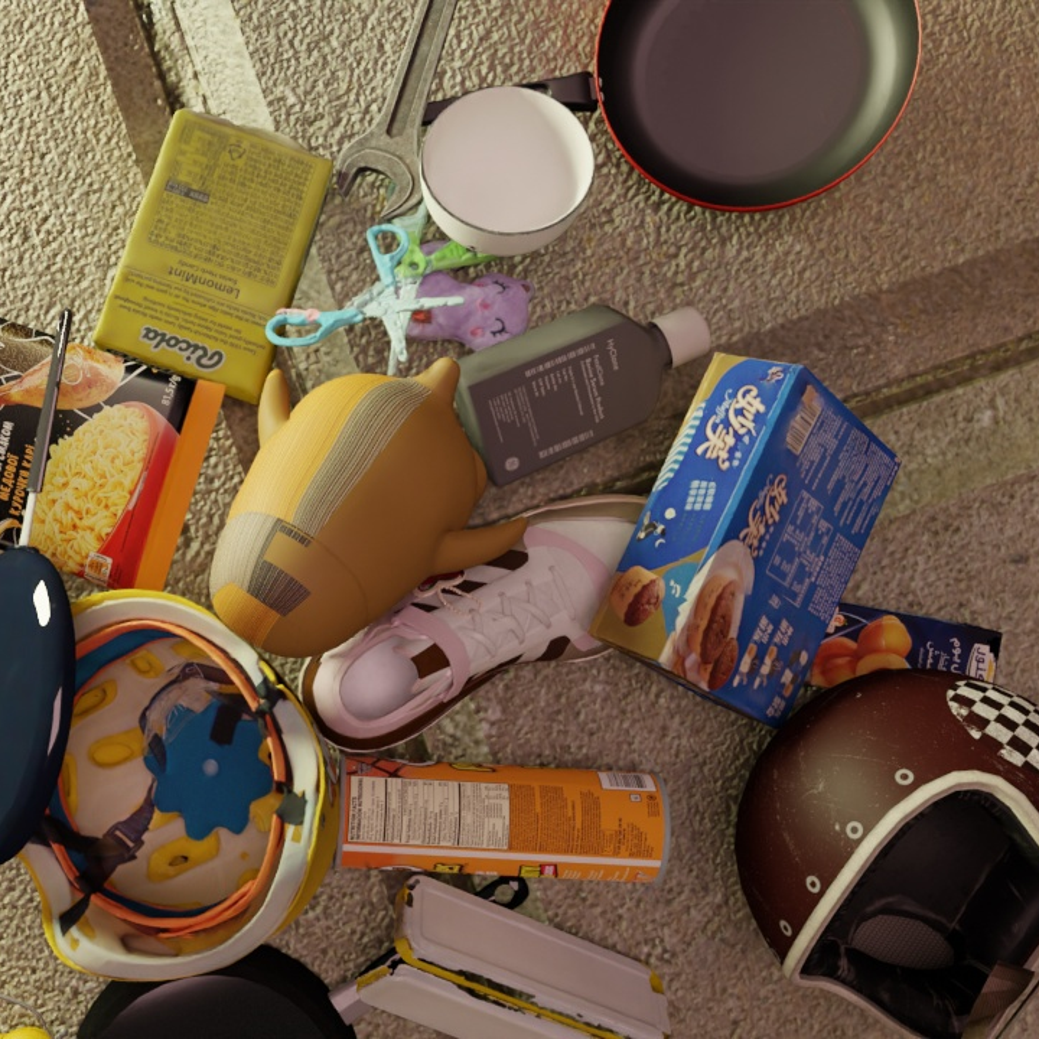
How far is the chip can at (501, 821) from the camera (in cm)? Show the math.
Edges: (339, 813), (669, 827)
Physical size parallel to the image plane ≈ 22.1 cm
Size in pixels = sqrt((669 - 339)^2 + (827 - 813)^2) = 330 px
Focal length ≈ 1320 px
Distance from the camera = focal length * physical size / size in pixels = 1320 * 22.1 / 330 = 88.4 cm
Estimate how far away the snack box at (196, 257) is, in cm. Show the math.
Edges: (262, 130), (173, 372)
Physical size parallel to the image plane ≈ 17.8 cm
Size in pixels = sqrt((262 - 173)^2 + (372 - 130)^2) = 258 px
Distance from the camera = focal length * physical size / size in pixels = 1320 * 17.8 / 258 = 91.1 cm
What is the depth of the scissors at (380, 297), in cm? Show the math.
Edges: (275, 346), (405, 228)
Physical size parallel to the image plane ≈ 11.6 cm
Size in pixels = sqrt((405 - 275)^2 + (346 - 228)^2) = 176 px
Distance from the camera = focal length * physical size / size in pixels = 1320 * 11.6 / 176 = 87.0 cm
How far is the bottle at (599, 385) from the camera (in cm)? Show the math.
Edges: (464, 429), (707, 324)
Physical size parallel to the image plane ≈ 18.1 cm
Size in pixels = sqrt((707 - 464)^2 + (429 - 324)^2) = 265 px
Distance from the camera = focal length * physical size / size in pixels = 1320 * 18.1 / 265 = 90.2 cm
